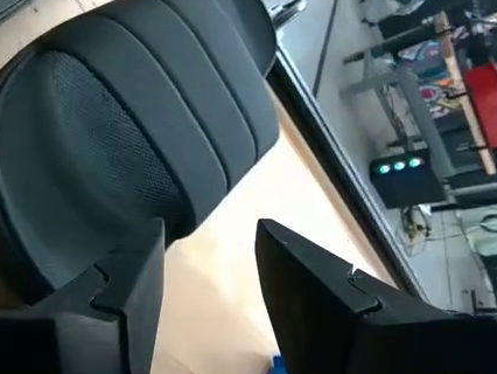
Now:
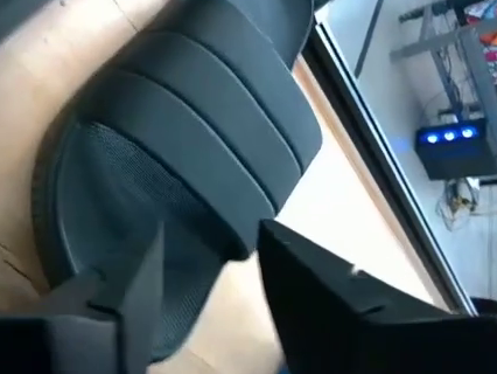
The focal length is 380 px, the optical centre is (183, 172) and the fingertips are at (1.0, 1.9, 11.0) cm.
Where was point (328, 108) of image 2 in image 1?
[290, 122]
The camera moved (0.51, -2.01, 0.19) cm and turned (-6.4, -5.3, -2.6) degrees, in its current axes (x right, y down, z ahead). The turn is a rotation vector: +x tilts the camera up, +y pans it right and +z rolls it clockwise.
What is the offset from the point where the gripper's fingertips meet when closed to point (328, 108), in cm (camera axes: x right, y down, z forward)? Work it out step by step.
Match in image 1: (290, 122)
Lens distortion: small
With the camera's turn undone = (290, 122) rotated by (6.4, 5.3, 2.6) degrees = (335, 82)
Shift in y = 82 − 108 = -26 px
Pixels from centre = 82 − 172 = -90 px
Depth = (focal length × move down − pixels from centre × move ahead) ÷ shift = (380 × (-2.01) − (-90) × 0.19) ÷ (-26) = (-763.8 − (-17.1)) ÷ (-26) = -746.7 ÷ (-26) = 28.7 cm
Right of the camera = (x − centre x) × depth ÷ focal length = (328 − 183) × 28.7 ÷ 380 = 11.0 cm
Down from the camera = (y − centre y) × depth ÷ focal length = (108 − 172) × 28.7 ÷ 380 = -4.8 cm
From the fingertips = (right, down, depth) − fingertips = (11.0, -4.8, 28.7) − (1.0, 1.9, 11.0) = (10.0, -6.7, 17.7) cm
Between the fingers? no
